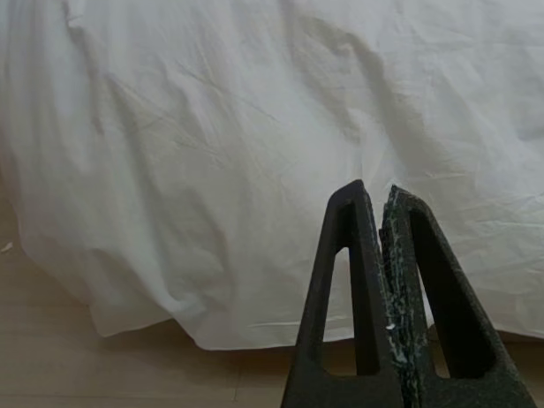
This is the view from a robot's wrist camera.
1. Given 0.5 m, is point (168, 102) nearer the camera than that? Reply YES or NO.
NO
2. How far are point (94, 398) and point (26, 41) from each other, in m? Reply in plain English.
My estimate is 0.526 m.
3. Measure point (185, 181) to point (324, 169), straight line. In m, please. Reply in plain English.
Roughly 0.158 m in a straight line.
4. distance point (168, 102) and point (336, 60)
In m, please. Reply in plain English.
Somewhere around 0.189 m.
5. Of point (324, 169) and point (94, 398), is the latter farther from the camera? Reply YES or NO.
YES
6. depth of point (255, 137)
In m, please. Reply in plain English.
I'd say 0.627 m.
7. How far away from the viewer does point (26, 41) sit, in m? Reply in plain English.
The camera is 0.695 m from point (26, 41).
